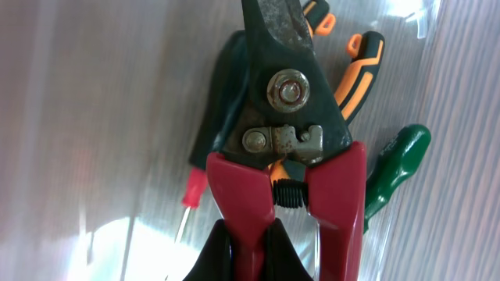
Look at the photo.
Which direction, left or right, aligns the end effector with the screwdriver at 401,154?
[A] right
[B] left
A
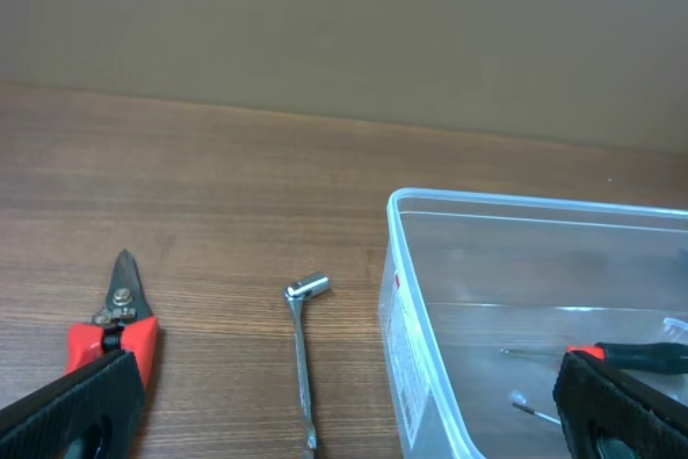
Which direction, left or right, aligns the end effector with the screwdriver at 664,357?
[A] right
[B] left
A
